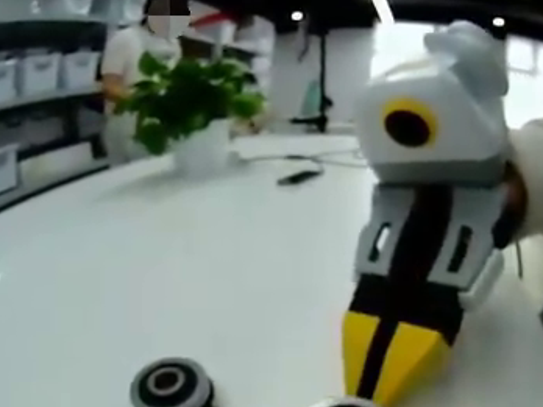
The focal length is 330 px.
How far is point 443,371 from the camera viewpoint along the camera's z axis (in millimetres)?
147

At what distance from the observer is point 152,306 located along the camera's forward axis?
243 millimetres

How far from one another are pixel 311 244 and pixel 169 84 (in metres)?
0.538

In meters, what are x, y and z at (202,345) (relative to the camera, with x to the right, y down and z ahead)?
(-0.047, 0.086, 0.193)

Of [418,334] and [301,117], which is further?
[301,117]

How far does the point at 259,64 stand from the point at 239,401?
4745 mm

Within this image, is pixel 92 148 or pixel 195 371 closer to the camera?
pixel 195 371

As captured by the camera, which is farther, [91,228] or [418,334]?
[91,228]

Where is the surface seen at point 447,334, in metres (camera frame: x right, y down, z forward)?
(0.076, 0.056, 0.122)

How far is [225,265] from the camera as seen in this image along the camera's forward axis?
11.83 inches

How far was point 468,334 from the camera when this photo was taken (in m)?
0.174

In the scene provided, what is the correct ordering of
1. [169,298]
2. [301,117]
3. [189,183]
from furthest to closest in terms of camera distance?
[301,117] → [189,183] → [169,298]

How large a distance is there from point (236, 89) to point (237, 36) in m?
3.726

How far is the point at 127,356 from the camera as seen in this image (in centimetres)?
18.5

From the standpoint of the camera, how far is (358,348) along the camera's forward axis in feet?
0.462

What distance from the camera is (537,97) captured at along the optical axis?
12.329ft

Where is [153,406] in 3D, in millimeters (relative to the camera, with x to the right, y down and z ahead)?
(-59, 87, 124)

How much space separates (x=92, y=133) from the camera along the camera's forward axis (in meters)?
2.584

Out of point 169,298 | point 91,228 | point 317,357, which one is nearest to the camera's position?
point 317,357

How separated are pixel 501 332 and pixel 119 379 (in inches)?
9.79

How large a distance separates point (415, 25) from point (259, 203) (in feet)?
17.529

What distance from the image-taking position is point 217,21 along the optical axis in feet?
11.085

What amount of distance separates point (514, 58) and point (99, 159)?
5509 mm
